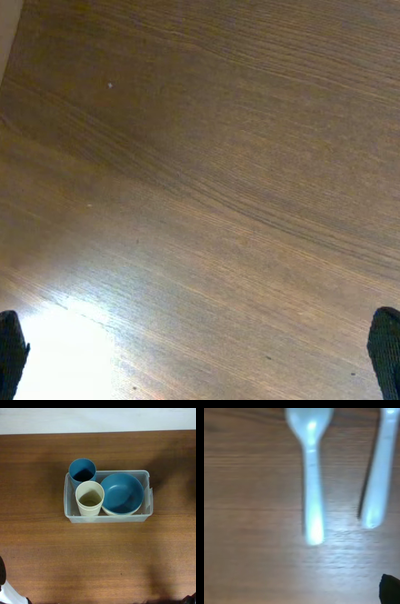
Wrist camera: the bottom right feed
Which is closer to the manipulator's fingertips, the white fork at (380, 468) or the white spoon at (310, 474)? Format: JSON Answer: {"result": "white spoon"}
